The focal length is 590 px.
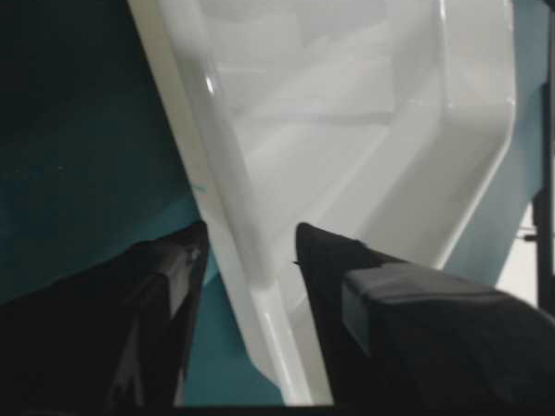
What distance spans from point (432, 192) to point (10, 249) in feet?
0.80

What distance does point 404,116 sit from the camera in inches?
12.69

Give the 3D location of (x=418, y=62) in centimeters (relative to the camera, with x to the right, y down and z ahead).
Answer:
(7.9, -8.1, 33.0)

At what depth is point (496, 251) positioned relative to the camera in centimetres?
54.7

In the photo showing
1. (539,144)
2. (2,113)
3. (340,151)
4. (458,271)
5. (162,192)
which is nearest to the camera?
(2,113)

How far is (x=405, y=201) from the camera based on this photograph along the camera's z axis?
1.051 ft

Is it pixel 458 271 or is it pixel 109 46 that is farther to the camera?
pixel 458 271

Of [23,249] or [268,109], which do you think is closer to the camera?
[23,249]

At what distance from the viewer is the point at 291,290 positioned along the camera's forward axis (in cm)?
24.7

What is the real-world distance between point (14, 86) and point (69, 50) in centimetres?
1.8

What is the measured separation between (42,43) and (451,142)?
0.28 meters

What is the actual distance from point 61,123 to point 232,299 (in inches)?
3.62

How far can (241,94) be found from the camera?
0.670 ft

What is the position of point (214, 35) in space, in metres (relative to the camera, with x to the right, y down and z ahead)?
(-0.020, -0.055, 0.189)

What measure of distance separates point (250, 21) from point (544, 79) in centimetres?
50.1

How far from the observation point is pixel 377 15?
281 mm

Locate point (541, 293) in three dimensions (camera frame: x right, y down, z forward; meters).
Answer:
(0.344, 0.111, 0.772)

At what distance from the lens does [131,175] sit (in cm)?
16.9

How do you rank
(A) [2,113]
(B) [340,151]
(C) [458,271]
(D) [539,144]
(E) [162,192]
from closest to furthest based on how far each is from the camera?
(A) [2,113]
(E) [162,192]
(B) [340,151]
(C) [458,271]
(D) [539,144]

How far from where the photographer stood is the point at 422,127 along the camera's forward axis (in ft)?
1.14

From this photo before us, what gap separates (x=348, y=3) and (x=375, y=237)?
0.11 m

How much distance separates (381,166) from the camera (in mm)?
307

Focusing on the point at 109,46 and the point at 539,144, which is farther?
the point at 539,144
